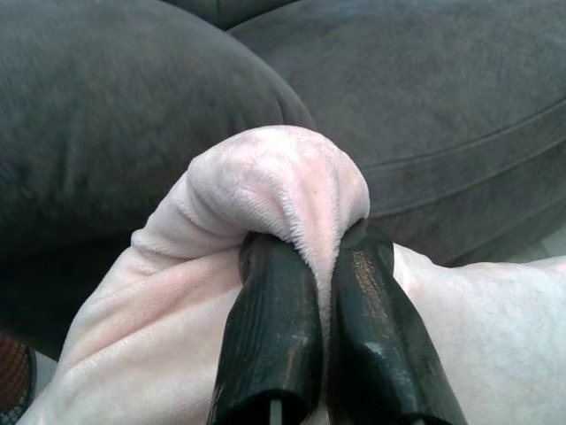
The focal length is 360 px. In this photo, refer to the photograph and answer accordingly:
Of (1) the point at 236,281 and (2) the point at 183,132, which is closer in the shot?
(1) the point at 236,281

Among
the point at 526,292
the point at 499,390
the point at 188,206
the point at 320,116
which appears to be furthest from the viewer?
the point at 320,116

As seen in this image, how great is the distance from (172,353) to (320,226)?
6.6 centimetres

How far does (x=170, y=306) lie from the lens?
113 millimetres

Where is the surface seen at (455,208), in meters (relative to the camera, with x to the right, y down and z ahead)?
(0.163, -0.002, 0.342)

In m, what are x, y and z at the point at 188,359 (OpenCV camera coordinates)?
(-0.029, 0.044, 0.105)

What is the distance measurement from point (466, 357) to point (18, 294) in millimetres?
237

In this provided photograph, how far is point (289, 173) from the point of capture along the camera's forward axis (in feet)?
0.247

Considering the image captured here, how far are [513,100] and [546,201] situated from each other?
16.0cm

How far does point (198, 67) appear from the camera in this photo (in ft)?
0.608

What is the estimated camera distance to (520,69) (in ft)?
1.130

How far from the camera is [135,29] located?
0.187 meters

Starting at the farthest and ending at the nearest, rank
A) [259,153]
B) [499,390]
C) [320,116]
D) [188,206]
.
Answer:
[320,116] > [499,390] > [188,206] > [259,153]

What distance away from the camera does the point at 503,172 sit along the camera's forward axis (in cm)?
35.1

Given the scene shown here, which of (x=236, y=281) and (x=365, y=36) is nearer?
(x=236, y=281)

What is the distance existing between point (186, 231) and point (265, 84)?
0.129m

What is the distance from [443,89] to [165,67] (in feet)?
0.857

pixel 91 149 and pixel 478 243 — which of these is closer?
pixel 91 149

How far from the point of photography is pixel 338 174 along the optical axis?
0.083 meters

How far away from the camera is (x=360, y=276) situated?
0.064 metres

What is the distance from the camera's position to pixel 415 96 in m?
0.327

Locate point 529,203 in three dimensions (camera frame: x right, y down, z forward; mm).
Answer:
(278, -8, 403)

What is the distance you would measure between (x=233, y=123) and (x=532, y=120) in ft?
1.029
